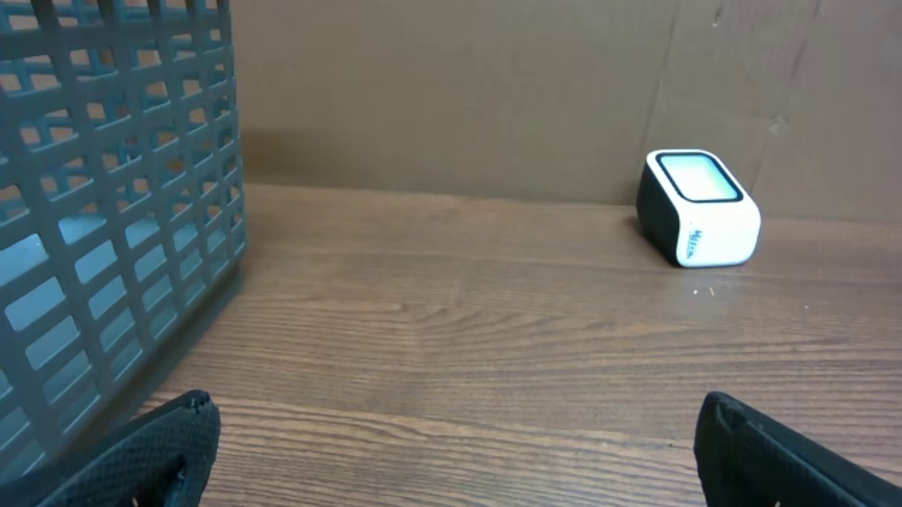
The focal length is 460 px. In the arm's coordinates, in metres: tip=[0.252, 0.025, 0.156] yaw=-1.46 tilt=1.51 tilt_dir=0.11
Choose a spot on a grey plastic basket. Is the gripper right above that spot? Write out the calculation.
Grey plastic basket: pixel (97, 211)
Going straight down, the gripper lands: below the image
Error right in the image ≈ -0.184 m
Error up in the image ≈ 0.151 m
Image right, in the arm's axes = (cos(yaw), sin(yaw)) = (cos(-1.46), sin(-1.46)) = (0.111, -0.994)
Image up, in the arm's axes = (-sin(yaw), cos(yaw)) = (0.994, 0.111)
Move = error right · image right + error up · image up = -0.184 · (0.111, -0.994) + 0.151 · (0.994, 0.111) = (0.130, 0.200) m
Goal = tip + move = (0.252, 0.025) + (0.130, 0.200) = (0.382, 0.225) m
Length of the move = √(0.130² + 0.200²) = 0.239 m
Lined up (within 0.02 m)? 0.239 ≥ 0.02, so no
